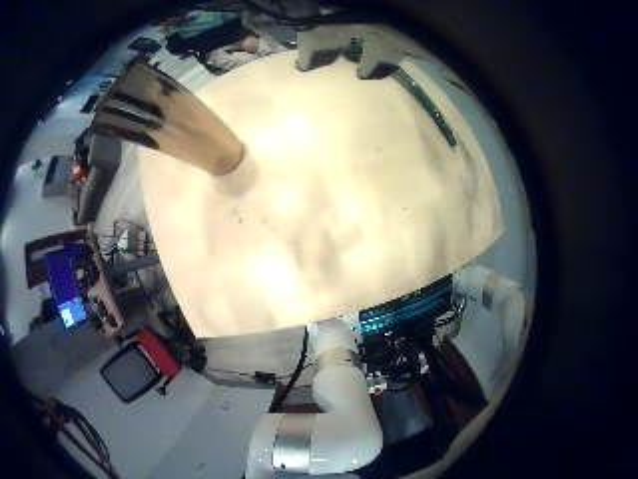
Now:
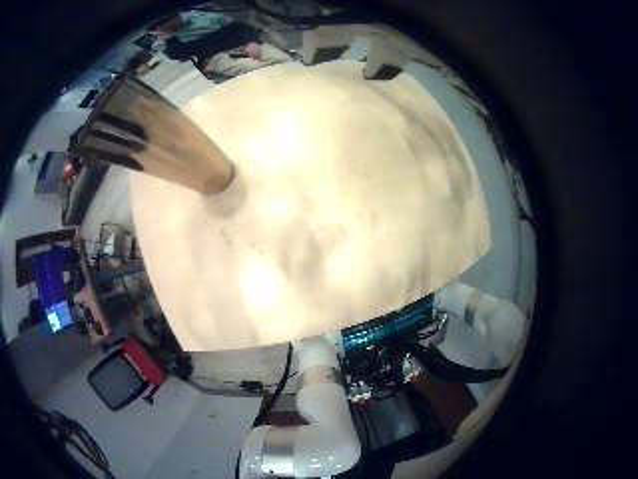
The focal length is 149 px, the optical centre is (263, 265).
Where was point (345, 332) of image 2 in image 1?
[363, 315]
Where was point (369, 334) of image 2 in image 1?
[387, 318]
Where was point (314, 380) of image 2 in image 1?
[330, 364]
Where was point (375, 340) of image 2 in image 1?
[393, 325]
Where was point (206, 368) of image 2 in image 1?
[220, 360]
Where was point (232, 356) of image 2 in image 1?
[246, 347]
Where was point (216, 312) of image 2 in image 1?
[230, 295]
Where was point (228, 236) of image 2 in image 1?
[241, 217]
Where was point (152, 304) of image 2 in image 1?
[166, 296]
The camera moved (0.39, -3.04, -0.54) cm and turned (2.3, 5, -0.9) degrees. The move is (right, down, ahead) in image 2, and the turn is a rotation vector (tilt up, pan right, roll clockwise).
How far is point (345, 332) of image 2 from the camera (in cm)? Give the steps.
Match in image 1: (363, 315)
Lens distortion: too large to triangulate
Depth: about 36.4 cm
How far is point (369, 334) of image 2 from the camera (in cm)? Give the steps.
Match in image 1: (387, 318)
Lens distortion: too large to triangulate
Depth: about 35.1 cm
